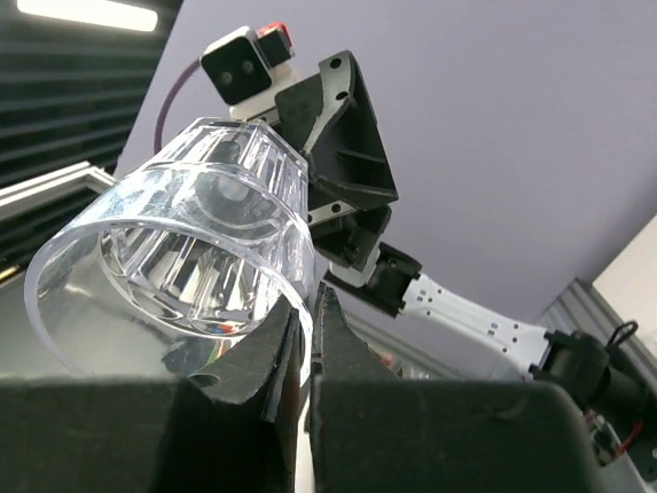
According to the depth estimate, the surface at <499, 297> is 0.876 m from the camera.
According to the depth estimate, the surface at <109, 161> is 3.655 m from the camera.
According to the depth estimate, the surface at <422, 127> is 0.778 m from the camera.
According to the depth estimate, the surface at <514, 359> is 0.565 m from the camera.
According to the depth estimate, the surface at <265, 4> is 0.739 m from the camera.
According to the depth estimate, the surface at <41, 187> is 0.721 m from the camera.
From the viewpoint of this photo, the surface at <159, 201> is 0.111 m away.
